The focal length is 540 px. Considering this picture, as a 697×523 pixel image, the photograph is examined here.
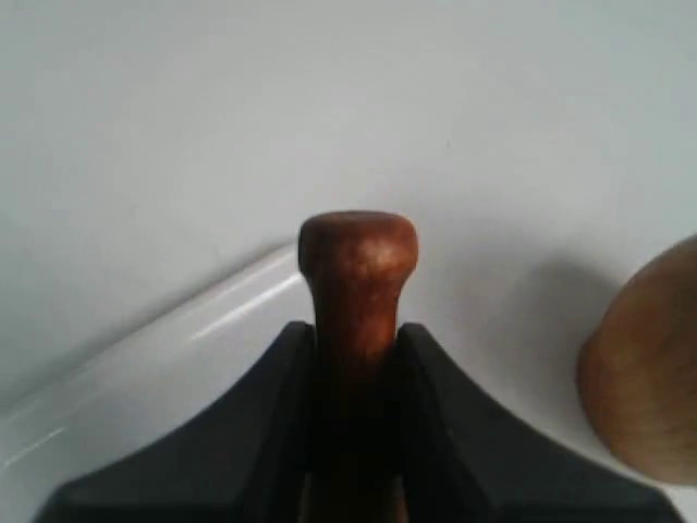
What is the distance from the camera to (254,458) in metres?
0.064

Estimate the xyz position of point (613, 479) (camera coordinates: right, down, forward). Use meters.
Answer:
(0.030, 0.027, 0.062)

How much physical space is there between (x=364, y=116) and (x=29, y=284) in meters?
0.202

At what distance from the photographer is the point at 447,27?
1.265 feet

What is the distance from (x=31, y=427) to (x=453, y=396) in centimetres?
20.2

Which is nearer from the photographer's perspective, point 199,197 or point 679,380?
point 679,380

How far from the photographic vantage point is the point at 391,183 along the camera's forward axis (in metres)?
0.308

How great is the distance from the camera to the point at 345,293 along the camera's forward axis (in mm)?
104

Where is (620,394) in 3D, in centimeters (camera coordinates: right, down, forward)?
(10.5, 5.9, 20.9)

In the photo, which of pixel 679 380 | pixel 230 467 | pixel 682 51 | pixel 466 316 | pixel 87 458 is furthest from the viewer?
pixel 682 51

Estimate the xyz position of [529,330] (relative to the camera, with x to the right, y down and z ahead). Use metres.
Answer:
(0.091, 0.045, 0.271)

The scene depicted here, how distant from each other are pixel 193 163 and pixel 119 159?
0.127ft

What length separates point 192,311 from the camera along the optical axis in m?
0.247

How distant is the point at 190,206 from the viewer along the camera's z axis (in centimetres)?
28.2

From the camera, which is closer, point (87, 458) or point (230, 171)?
point (87, 458)

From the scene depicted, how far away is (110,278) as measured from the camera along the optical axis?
257 mm

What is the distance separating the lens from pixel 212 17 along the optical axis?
0.357 m

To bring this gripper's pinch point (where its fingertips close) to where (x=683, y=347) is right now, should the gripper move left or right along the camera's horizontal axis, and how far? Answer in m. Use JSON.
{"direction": "right", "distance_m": 0.109}

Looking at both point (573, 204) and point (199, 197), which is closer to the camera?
point (199, 197)

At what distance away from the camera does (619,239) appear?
0.308 meters

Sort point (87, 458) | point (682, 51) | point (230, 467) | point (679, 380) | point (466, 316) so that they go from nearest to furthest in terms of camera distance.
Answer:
point (230, 467), point (679, 380), point (87, 458), point (466, 316), point (682, 51)

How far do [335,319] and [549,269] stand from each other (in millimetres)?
216

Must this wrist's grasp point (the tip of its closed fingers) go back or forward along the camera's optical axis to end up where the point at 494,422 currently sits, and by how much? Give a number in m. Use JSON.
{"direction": "back", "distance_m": 0.043}

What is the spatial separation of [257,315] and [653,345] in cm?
16.3

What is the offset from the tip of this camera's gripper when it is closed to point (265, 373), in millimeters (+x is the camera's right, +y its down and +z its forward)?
(-16, -10, -26)

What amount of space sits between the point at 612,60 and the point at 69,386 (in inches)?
15.61

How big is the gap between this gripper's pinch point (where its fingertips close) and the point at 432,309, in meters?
0.156
